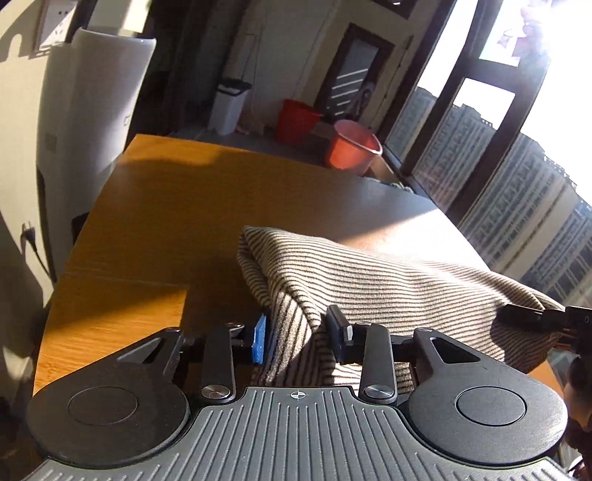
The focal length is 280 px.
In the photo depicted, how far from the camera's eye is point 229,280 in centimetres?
19.4

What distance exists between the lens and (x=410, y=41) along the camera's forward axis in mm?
1743

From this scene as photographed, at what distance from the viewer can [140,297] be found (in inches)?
6.05

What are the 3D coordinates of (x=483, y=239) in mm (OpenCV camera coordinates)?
(907, -18, 1127)

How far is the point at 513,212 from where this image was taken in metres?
0.978

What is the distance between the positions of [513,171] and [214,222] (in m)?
1.359

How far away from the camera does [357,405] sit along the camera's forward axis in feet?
0.185

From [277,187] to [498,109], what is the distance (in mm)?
1486

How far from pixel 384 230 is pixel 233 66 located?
212.2 cm

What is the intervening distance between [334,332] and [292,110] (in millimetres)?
2055

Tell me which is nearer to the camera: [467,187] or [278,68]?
[467,187]

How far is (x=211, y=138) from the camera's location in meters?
1.655

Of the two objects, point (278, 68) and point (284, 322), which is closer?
point (284, 322)

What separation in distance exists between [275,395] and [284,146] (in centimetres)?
206.9

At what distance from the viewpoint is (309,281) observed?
0.146 m

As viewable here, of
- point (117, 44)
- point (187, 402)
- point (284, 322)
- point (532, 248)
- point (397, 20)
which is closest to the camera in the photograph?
point (187, 402)

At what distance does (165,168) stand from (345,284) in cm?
23.5

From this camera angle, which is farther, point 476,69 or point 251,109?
point 251,109

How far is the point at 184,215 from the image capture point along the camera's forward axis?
23.0cm

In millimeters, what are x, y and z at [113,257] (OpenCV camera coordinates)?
(-131, 10, 165)

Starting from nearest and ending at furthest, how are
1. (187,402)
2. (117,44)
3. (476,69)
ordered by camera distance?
1. (187,402)
2. (117,44)
3. (476,69)

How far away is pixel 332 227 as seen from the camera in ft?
0.999

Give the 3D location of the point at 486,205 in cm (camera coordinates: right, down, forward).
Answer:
(93.5, -18.6, 112.9)
